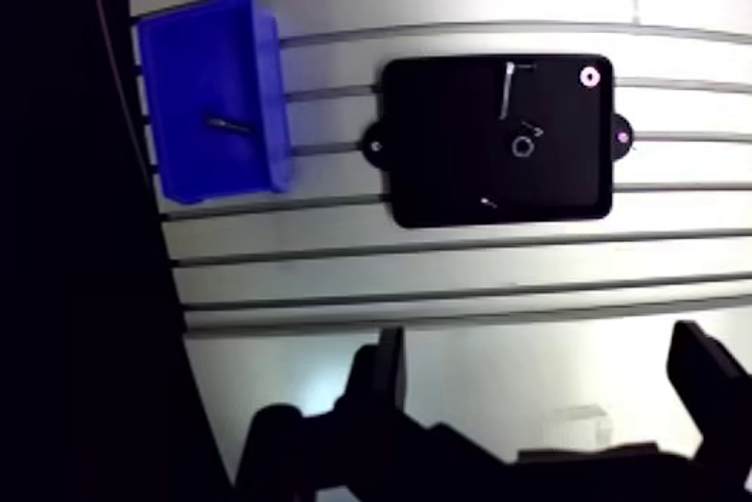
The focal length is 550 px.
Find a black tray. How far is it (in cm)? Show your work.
Position in the image: (441, 172)
Opposite edges: (359, 145), (630, 133)
Size in pixels = sqrt((630 - 359)**2 + (145 - 133)**2) = 271 px
Actual size ~ 24.4 cm
Distance from the camera = focal length * actual size / size in pixels = 550 * 24.4 / 271 = 49.5 cm
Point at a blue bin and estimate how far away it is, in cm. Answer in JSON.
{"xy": [183, 87], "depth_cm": 43.6}
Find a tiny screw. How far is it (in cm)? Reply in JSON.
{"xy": [488, 202], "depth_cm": 49.1}
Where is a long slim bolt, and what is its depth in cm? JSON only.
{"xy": [506, 89], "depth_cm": 45.2}
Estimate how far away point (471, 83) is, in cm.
45.4
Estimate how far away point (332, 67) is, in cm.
45.1
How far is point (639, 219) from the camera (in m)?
0.51
